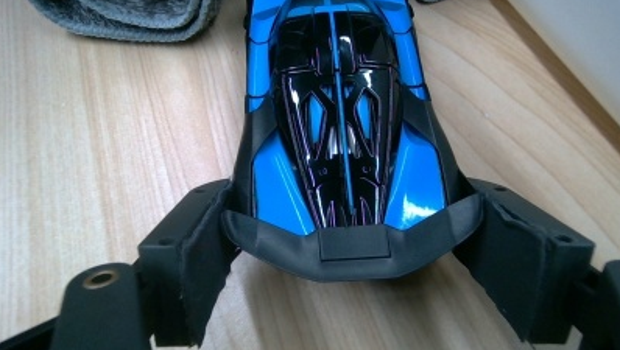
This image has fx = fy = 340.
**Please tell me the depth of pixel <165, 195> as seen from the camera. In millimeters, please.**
131

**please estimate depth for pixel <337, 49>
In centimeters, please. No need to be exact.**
9

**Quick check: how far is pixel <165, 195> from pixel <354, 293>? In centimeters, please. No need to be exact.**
8

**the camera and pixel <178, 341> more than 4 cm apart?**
yes

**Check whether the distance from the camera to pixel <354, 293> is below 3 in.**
no

